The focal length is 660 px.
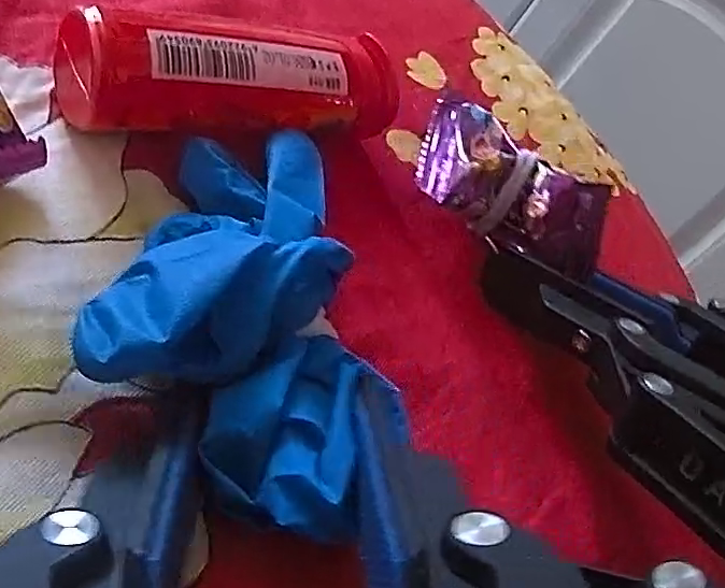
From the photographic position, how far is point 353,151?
190 mm

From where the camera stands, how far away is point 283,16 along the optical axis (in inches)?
8.36

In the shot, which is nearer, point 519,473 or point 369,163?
point 519,473

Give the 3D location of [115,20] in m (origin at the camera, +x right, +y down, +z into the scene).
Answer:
(-0.052, -0.059, 0.128)

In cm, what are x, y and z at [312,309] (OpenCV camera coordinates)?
(-0.9, 0.3, 11.5)

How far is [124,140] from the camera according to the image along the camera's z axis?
14.4 cm

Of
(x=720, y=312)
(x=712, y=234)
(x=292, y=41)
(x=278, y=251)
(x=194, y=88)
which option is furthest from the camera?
(x=712, y=234)

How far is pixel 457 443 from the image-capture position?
15.0cm

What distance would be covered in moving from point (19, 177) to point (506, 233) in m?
0.126

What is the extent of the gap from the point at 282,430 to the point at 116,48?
0.282 feet

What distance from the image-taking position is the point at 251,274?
0.103 meters

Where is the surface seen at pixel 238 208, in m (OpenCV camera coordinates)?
(-0.026, -0.018, 0.137)

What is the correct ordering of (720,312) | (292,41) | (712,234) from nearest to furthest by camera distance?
(292,41) < (720,312) < (712,234)

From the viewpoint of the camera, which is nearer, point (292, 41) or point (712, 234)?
point (292, 41)

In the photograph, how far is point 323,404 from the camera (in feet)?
0.363

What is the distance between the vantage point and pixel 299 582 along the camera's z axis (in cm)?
11.2

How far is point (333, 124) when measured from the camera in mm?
170

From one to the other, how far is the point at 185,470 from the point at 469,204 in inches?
4.51

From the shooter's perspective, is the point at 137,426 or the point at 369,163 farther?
the point at 369,163

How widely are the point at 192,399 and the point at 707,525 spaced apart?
0.324 ft

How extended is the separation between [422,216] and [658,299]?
0.075 m

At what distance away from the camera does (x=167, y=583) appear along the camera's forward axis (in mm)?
76
